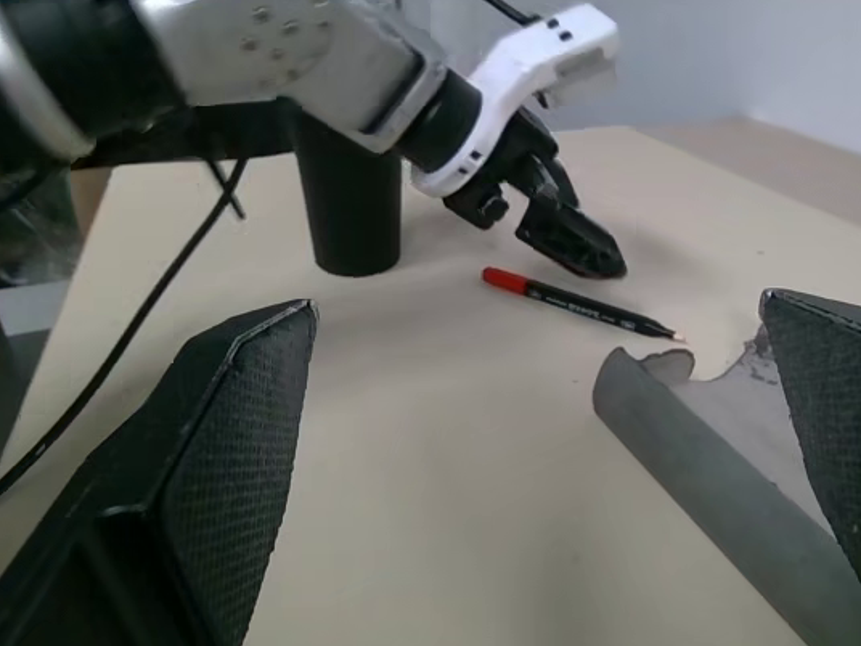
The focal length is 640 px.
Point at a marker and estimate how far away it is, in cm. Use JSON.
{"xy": [579, 302], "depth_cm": 37.2}
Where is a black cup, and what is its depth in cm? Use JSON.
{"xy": [354, 206], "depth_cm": 38.8}
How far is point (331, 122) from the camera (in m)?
0.29
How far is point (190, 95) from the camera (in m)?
0.24
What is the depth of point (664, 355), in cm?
30.2
